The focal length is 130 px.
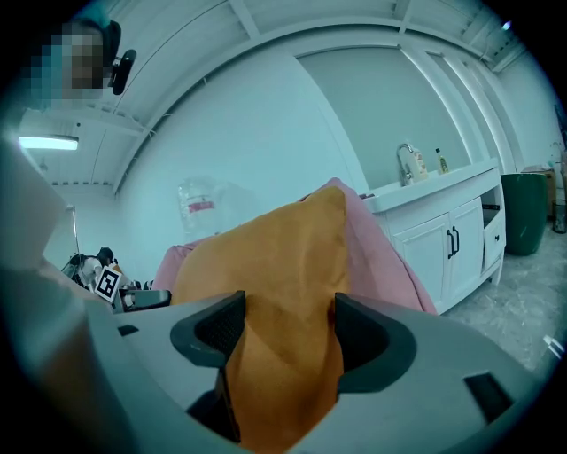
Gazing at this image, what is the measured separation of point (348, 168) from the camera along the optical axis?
32.29 inches

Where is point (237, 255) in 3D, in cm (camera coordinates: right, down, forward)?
(-5.2, 3.0, 13.9)

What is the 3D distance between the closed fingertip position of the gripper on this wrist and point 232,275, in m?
0.052

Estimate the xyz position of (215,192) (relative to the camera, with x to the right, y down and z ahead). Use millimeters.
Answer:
(-515, -257, 905)

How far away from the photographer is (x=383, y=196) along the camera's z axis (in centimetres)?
34.6

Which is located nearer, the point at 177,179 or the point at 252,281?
the point at 252,281

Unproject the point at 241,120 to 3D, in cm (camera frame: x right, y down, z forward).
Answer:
(-38.1, -92.8, 94.1)

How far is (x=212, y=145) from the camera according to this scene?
3.379 ft

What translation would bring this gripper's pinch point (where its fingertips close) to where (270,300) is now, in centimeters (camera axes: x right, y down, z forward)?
(-0.6, 1.0, 0.1)

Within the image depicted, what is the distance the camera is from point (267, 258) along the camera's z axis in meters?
0.122

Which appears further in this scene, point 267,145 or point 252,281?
point 267,145

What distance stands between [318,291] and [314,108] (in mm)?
1203

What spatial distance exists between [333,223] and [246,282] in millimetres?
105

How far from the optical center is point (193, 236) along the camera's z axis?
820 mm

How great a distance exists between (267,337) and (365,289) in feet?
0.329

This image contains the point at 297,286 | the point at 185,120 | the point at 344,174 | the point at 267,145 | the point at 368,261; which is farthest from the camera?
the point at 185,120

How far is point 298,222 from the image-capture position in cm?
13.4

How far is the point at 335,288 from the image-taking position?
0.365 ft

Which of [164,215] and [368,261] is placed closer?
[368,261]

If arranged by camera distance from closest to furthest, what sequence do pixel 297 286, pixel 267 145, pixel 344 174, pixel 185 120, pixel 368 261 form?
pixel 297 286 < pixel 368 261 < pixel 344 174 < pixel 267 145 < pixel 185 120

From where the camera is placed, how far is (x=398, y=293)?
10.1 cm

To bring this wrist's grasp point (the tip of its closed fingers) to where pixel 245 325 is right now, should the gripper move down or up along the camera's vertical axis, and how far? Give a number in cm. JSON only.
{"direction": "down", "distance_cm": 4.6}

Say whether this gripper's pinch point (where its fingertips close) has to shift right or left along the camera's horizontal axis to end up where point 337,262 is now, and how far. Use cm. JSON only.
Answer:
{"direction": "right", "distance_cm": 5.6}

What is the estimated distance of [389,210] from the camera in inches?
14.18

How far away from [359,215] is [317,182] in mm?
781

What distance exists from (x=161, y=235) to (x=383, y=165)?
2481 mm

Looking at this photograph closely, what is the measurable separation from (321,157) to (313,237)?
90.9cm
